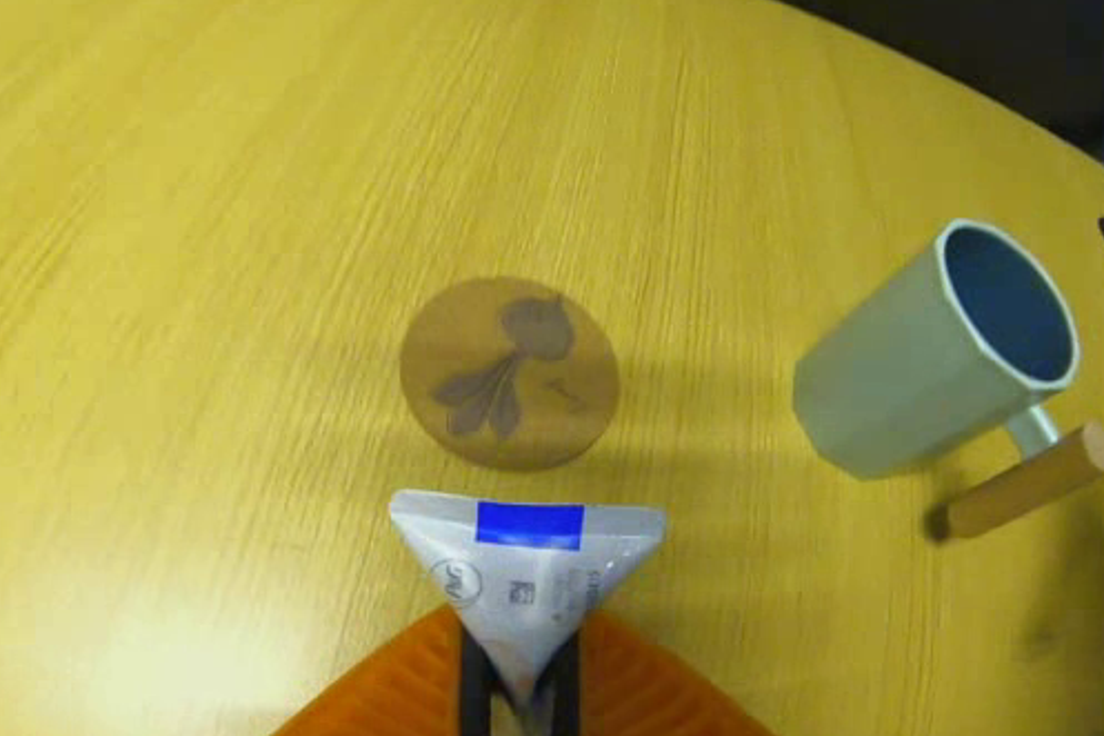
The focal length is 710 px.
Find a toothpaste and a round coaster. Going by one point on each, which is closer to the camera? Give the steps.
Toothpaste: at (527, 565), depth ≈ 11.3 cm
Round coaster: at (507, 354), depth ≈ 26.1 cm
Depths: 11.3 < 26.1
Closer to the camera: toothpaste
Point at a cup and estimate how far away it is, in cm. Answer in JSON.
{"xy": [942, 365], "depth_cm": 19.4}
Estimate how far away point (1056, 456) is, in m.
0.176
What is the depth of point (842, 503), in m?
0.254
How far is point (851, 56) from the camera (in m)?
0.500
